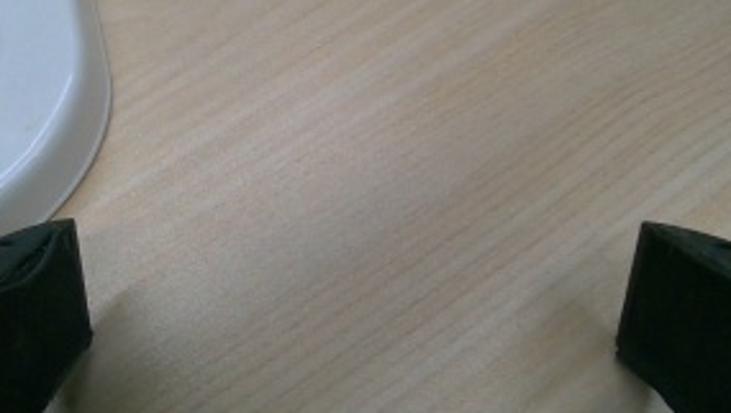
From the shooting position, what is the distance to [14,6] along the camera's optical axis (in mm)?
110

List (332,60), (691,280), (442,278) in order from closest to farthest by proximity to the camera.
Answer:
(691,280), (442,278), (332,60)

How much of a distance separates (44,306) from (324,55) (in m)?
0.082

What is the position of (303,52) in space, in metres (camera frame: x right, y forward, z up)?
(-0.014, 0.126, 0.035)

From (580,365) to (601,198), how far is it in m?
0.034

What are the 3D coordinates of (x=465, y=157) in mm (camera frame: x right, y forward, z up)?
(20, 118, 10)

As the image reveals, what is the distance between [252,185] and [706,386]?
7.9cm

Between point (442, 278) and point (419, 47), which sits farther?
point (419, 47)

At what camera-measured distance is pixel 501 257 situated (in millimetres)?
109

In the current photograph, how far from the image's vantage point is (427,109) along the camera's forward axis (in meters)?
0.123

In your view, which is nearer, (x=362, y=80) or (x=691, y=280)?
(x=691, y=280)

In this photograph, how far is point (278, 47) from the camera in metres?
0.127

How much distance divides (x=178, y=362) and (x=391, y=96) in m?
0.070

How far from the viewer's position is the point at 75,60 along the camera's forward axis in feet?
0.345

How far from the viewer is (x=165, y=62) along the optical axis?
0.400 feet

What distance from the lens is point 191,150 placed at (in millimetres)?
112

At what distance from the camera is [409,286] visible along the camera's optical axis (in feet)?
0.342

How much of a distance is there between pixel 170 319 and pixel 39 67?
0.056 metres

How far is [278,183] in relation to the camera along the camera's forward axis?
0.364 feet

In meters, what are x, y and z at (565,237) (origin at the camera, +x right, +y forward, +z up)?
(0.038, 0.112, -0.006)

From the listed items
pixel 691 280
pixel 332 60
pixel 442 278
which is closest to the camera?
pixel 691 280
